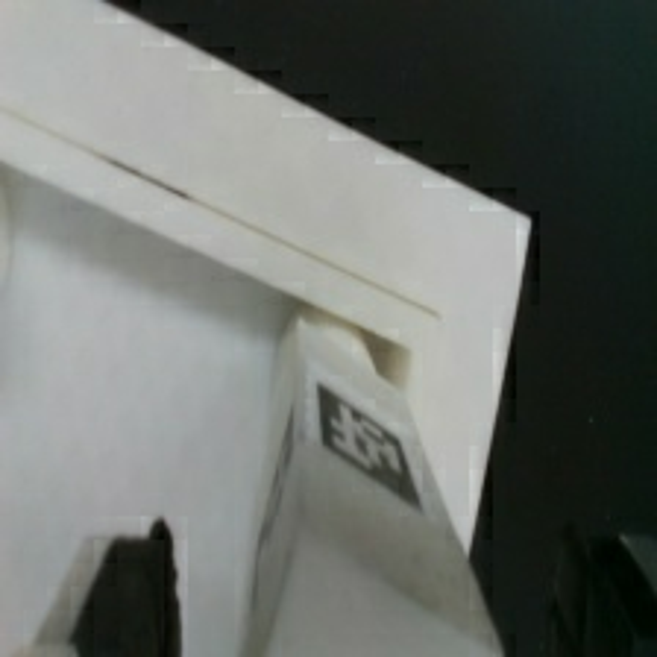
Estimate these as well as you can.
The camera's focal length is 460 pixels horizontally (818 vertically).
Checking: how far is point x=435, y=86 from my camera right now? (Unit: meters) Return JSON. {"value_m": 0.148}
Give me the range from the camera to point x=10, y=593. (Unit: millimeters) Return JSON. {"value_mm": 157}
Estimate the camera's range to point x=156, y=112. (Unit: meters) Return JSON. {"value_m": 0.124}
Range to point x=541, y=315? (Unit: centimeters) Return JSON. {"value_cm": 15.8}
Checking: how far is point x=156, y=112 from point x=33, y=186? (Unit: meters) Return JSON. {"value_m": 0.049}
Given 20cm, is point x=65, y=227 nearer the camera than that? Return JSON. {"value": true}
